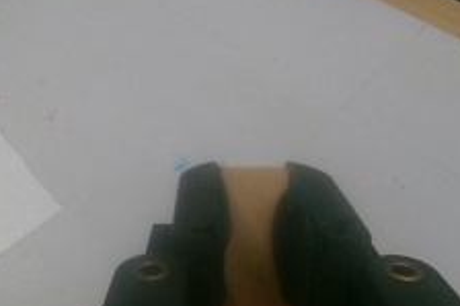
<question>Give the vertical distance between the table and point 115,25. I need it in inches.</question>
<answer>Its height is 0.0 inches.</answer>
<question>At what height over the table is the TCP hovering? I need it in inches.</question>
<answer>The drop is 4.8 inches.</answer>
